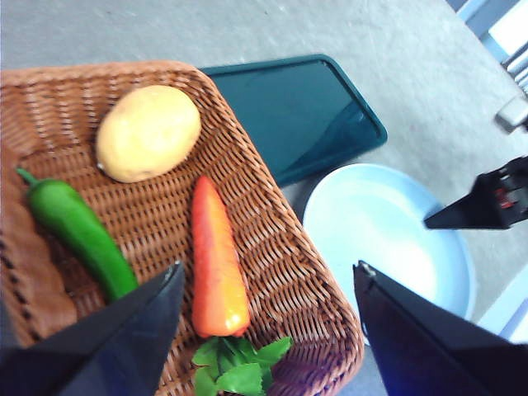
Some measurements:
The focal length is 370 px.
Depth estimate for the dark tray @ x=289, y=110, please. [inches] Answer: About 18.2 inches.
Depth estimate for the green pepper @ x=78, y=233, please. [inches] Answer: About 9.8 inches.
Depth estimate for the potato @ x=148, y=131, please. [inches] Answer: About 11.0 inches.
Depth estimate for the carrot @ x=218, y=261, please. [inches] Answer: About 11.0 inches.
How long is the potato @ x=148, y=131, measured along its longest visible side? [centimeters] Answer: About 9.0 centimeters.
